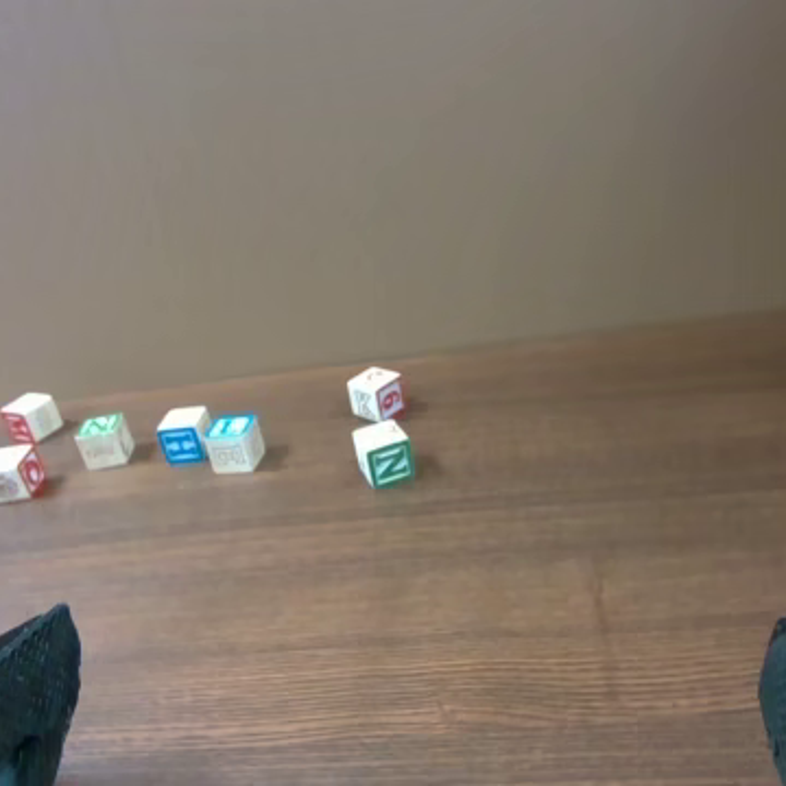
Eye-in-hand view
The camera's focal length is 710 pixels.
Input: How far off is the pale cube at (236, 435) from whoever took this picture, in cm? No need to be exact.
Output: Approx. 49 centimeters
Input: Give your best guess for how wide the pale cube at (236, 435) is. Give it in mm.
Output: Approx. 39 millimeters
